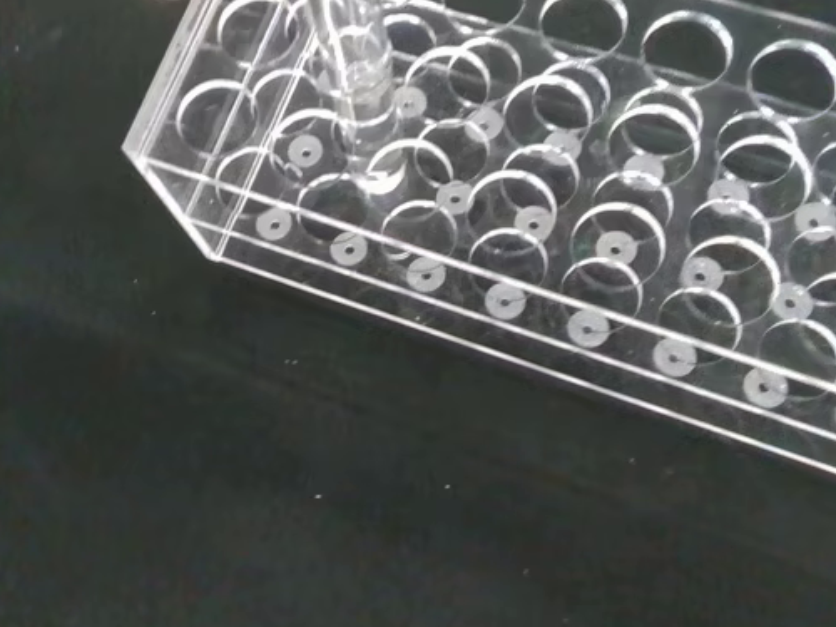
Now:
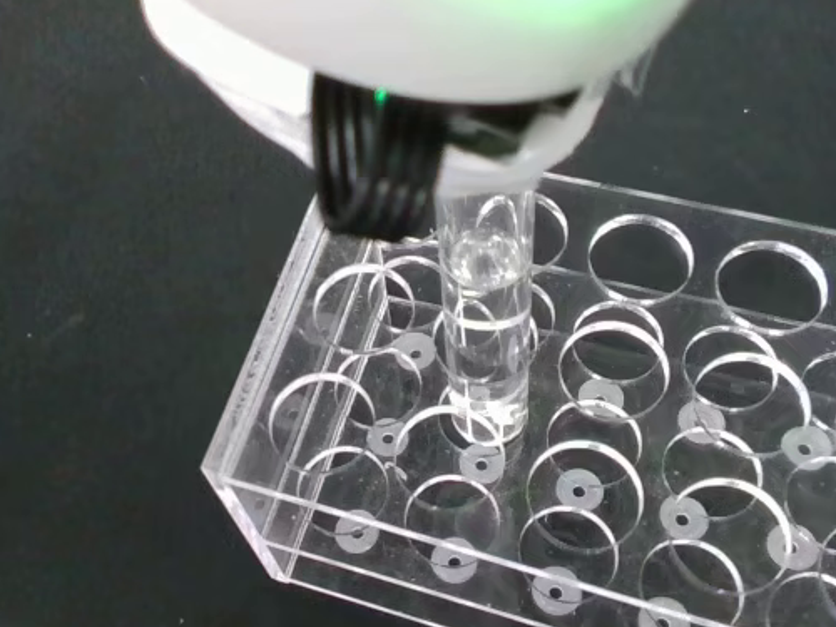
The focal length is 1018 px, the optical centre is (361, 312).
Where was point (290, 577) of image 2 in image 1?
[221, 256]
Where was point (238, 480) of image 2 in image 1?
[154, 160]
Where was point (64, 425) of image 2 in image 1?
[45, 125]
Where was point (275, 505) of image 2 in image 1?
[198, 188]
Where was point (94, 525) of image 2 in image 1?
[69, 207]
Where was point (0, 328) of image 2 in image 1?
out of view
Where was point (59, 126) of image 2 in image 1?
out of view
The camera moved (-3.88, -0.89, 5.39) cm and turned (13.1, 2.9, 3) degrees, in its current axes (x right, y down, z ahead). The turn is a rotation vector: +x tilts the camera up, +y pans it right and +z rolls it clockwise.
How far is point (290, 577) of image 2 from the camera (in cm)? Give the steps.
In image 1: (221, 256)
Lens distortion: small
With the camera's turn undone = (221, 256) rotated by (-13.1, -2.9, -3) degrees = (169, 500)
Parallax in x = 169 − 290 = -121 px
Pixels from centre = 169 − 361 = -192 px
Depth = (focal length × move right − pixels from centre × move ahead) ÷ parallax = (1018 × (-3.88) − (-192) × 5.39) ÷ (-121) = (-3949.84 − (-1034.88)) ÷ (-121) = -2914.96 ÷ (-121) = 24.1 cm
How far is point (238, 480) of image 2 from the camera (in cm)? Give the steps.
In image 1: (154, 160)
Lens distortion: small
With the camera's turn undone = (154, 160) rotated by (-13.1, -2.9, -3) degrees = (99, 406)
Parallax in x = 99 − 238 = -139 px
Pixels from centre = 99 − 361 = -262 px
Depth = (focal length × move right − pixels from centre × move ahead) ÷ parallax = (1018 × (-3.88) − (-262) × 5.39) ÷ (-139) = (-3949.84 − (-1412.18)) ÷ (-139) = -2537.66 ÷ (-139) = 18.3 cm
